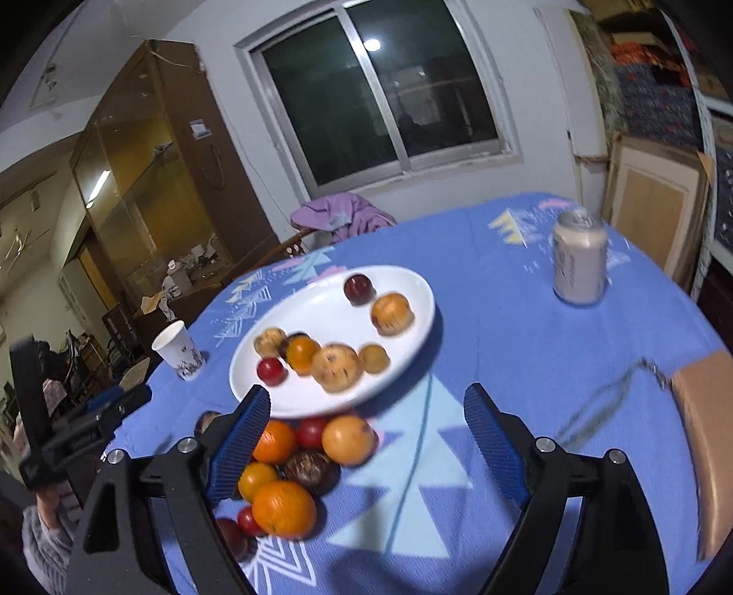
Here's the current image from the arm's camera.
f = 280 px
1. what is distance of the spot at pixel x=279, y=186 to the camera
A rough figure will do.
That's 137 cm.
2. Checking: how far is the spot at pixel x=261, y=510 from my camera right now? A rough figure will do.
The spot at pixel x=261, y=510 sits about 15 cm away.
3. Looking at this photo, what's the depth of the spot at pixel x=311, y=76? A rough figure will do.
That's 110 cm.
4. Is the spot at pixel x=209, y=470 set back farther from the camera than the spot at pixel x=139, y=230? Yes or no?
No
5. what depth is the spot at pixel x=219, y=269 at
A rough figure will do.
Maybe 124 cm.
6. What's the as-the-crow-flies distance from the spot at pixel x=279, y=186 to the spot at pixel x=219, y=269? A rough figure will do.
My estimate is 55 cm.
7. what depth is the spot at pixel x=214, y=177 at
A rough figure will do.
109 cm or so.
